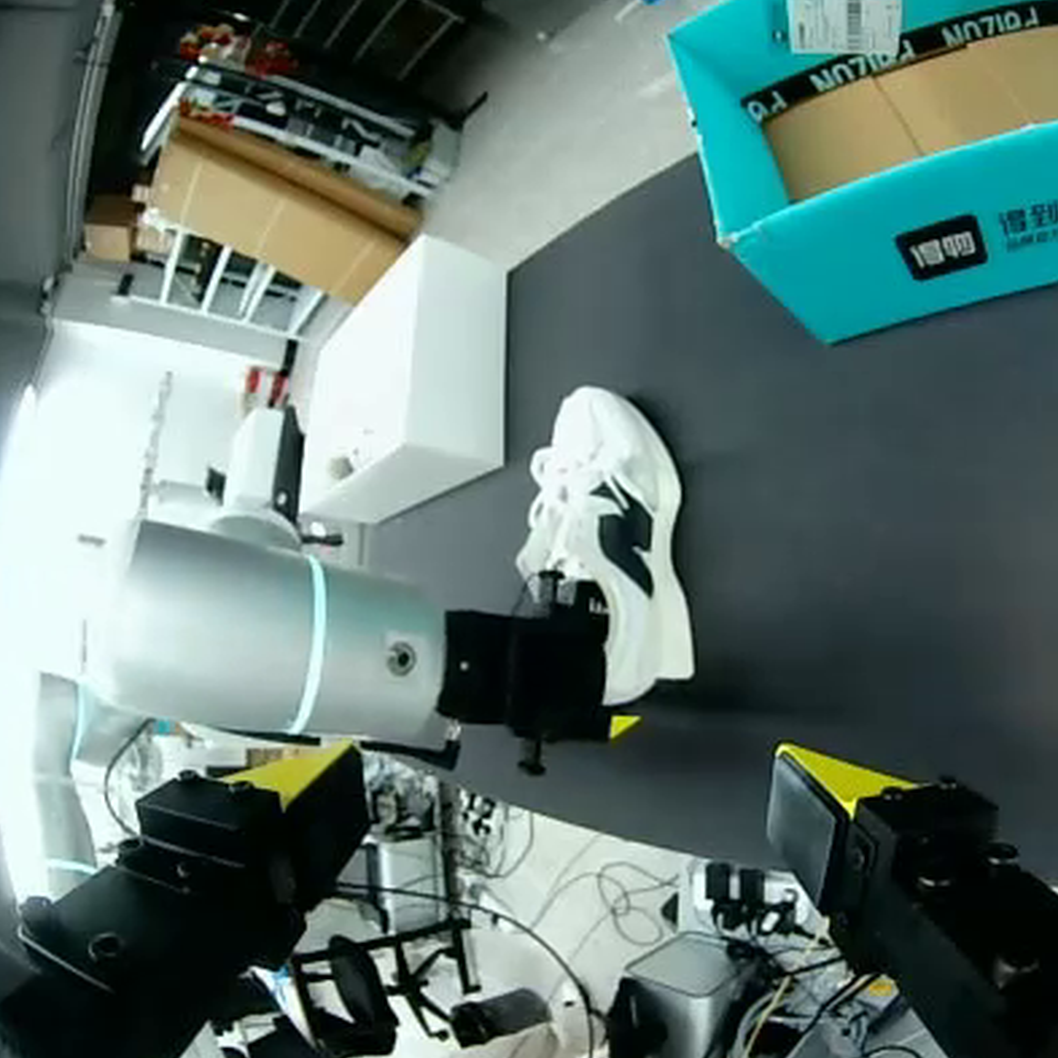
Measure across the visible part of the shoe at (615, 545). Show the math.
True size ≈ 13.0 cm
Opposite edges: (519, 552), (672, 541)
Size in pixels = sqrt((672 - 519)^2 + (552 - 541)^2) = 153 px
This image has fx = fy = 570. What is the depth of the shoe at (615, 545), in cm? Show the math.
Distance from the camera = focal length * true size / size in pixels = 570 * 13.0 / 153 = 48.4 cm
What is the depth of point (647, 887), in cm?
133.9
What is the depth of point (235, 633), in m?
0.223
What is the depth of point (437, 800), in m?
1.932
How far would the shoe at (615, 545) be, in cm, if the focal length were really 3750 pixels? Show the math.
Distance from the camera = focal length * true size / size in pixels = 3750 * 13.0 / 153 = 318.6 cm
